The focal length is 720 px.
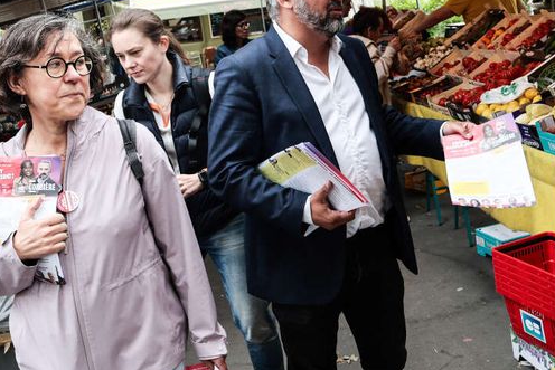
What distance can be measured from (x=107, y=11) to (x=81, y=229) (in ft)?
66.9

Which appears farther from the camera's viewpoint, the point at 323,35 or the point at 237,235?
the point at 237,235

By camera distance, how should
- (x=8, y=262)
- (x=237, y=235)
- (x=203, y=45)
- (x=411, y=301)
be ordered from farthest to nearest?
(x=203, y=45) → (x=411, y=301) → (x=237, y=235) → (x=8, y=262)

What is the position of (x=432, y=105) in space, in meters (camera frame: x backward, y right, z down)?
(-5.99, 1.32, -0.68)

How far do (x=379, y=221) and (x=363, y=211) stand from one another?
0.31ft

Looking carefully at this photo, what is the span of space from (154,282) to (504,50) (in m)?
4.64

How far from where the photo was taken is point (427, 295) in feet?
16.2

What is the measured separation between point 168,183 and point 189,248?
0.72 feet

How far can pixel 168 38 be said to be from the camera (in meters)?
3.54

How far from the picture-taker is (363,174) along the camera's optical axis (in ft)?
8.16

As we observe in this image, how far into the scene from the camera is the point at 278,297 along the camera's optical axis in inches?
98.9

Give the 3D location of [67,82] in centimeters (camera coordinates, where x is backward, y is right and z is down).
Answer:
(-225, -64, -32)

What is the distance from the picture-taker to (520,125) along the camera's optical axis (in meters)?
4.09

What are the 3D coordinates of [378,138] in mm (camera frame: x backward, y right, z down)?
(-2539, 363, -169)

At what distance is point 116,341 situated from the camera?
221 centimetres

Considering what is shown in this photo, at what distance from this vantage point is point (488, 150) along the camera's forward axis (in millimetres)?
2433

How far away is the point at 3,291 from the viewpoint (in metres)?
2.20

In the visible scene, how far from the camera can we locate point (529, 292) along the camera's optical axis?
2945 mm

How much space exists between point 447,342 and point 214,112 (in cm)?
248

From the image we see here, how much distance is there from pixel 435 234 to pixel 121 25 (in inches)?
141

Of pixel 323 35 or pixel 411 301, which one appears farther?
pixel 411 301

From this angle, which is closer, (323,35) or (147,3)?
(323,35)

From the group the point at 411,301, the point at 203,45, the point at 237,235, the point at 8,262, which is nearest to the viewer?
the point at 8,262
